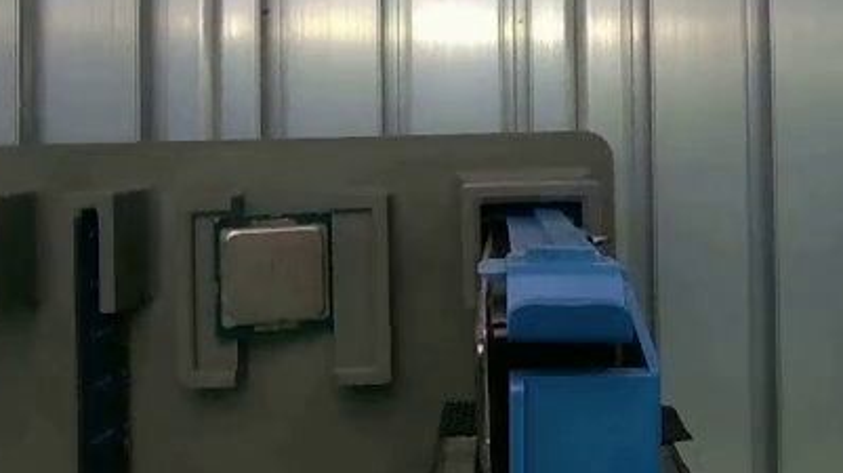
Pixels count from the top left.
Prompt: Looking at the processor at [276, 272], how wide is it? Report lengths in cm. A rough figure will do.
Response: Looks like 3 centimetres.

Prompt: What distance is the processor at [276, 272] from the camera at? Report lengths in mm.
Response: Its depth is about 256 millimetres.

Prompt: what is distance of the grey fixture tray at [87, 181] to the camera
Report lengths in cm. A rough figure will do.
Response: Its depth is about 26 centimetres.

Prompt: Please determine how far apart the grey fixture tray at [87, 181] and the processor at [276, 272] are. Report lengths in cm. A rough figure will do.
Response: About 7 centimetres, straight-line.

